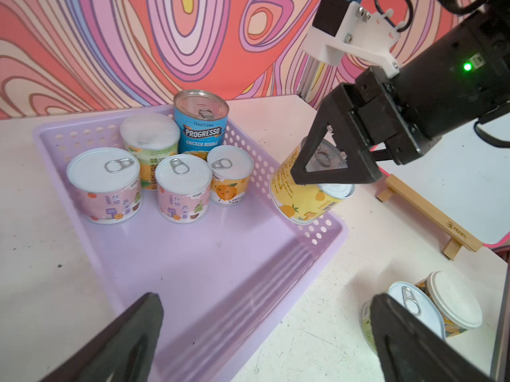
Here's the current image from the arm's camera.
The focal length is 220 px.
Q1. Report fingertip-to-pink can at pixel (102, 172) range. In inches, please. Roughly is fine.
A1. 11 inches

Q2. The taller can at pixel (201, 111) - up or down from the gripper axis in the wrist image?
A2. up

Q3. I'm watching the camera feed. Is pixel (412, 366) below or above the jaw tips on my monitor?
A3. below

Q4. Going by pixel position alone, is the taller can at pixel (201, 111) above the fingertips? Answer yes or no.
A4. yes

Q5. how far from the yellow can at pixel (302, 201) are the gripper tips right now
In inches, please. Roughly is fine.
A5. 6 inches

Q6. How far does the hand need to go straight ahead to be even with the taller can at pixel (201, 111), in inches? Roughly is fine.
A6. 11 inches

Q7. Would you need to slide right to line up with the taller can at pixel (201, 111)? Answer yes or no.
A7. no

